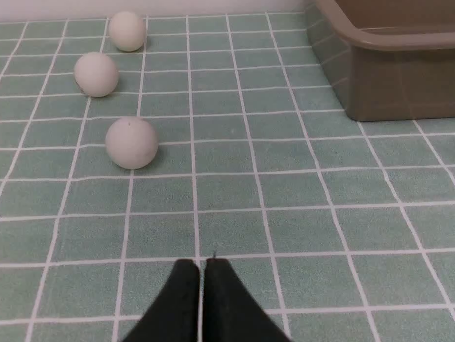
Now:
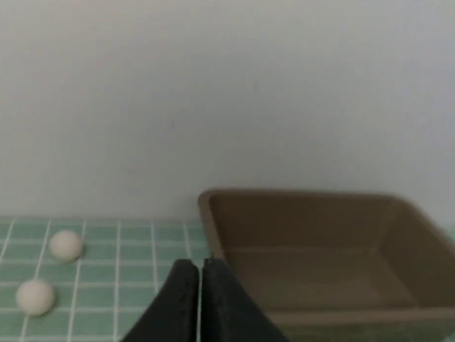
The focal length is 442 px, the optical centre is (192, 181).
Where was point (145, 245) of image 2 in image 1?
[220, 35]
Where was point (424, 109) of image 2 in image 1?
out of view
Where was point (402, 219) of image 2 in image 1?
out of view
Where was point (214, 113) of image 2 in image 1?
out of view
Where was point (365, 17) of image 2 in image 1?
out of view
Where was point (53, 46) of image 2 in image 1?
out of view
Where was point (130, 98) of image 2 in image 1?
out of view
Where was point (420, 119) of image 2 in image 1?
out of view
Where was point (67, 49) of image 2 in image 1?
out of view
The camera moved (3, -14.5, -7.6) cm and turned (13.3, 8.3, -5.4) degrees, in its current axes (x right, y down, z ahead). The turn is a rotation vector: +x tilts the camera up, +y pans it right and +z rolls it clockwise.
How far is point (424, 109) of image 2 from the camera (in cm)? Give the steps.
In image 1: out of view, so can't triangulate
Estimated depth ≈ 57.2 cm
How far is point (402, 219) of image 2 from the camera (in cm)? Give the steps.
In image 1: out of view, so can't triangulate
Estimated depth ≈ 61.1 cm
